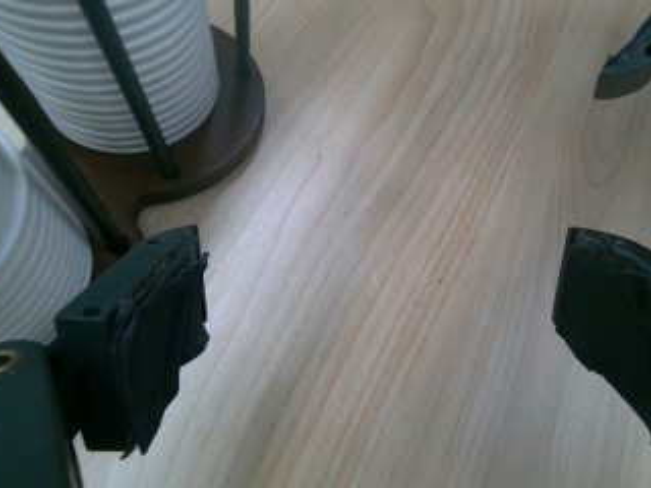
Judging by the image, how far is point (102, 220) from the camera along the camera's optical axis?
15.1 centimetres

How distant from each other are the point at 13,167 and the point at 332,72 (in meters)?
0.16

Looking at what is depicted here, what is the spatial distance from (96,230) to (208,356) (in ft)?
0.20

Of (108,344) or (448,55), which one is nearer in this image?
(108,344)

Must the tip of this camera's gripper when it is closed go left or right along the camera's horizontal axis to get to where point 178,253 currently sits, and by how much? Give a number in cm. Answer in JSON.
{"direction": "left", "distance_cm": 4.3}

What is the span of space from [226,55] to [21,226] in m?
0.14

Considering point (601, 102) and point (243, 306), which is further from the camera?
point (601, 102)

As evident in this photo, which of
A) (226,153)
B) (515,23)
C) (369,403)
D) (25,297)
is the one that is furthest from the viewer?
(515,23)

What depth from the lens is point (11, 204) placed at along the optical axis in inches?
4.70

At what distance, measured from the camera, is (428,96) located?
23.6 centimetres

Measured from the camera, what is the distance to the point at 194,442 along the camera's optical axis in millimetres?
155

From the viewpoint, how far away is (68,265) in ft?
0.49

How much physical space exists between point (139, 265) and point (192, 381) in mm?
96

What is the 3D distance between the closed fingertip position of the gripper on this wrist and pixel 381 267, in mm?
80

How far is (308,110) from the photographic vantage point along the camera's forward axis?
0.734 ft

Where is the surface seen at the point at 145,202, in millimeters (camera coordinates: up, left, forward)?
(17, 75, 185)

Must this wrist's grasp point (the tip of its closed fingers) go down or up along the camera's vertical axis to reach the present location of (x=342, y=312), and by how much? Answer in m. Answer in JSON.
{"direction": "down", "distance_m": 0.022}

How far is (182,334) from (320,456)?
9.5 centimetres

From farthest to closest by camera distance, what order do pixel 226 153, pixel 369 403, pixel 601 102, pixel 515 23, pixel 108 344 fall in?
1. pixel 515 23
2. pixel 601 102
3. pixel 226 153
4. pixel 369 403
5. pixel 108 344

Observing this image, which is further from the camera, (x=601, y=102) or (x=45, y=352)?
(x=601, y=102)

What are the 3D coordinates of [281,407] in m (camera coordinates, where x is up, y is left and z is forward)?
(-0.061, 0.016, 0.163)

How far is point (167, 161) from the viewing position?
0.579 ft

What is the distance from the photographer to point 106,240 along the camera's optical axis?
0.532ft

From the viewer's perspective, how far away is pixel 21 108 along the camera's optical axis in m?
0.10

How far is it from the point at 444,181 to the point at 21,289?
175mm

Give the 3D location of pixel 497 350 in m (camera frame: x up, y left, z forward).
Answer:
(-0.044, -0.071, 0.181)

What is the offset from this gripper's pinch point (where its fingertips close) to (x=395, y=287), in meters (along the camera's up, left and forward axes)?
(-0.012, -0.017, 0.076)
